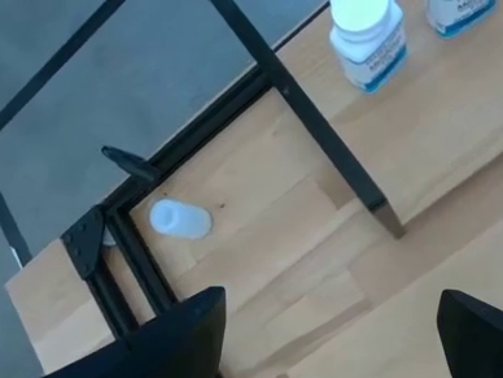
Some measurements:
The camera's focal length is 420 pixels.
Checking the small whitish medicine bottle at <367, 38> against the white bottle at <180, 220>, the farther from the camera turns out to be the white bottle.
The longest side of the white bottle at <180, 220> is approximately 64 mm.
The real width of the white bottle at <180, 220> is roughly 31 mm.
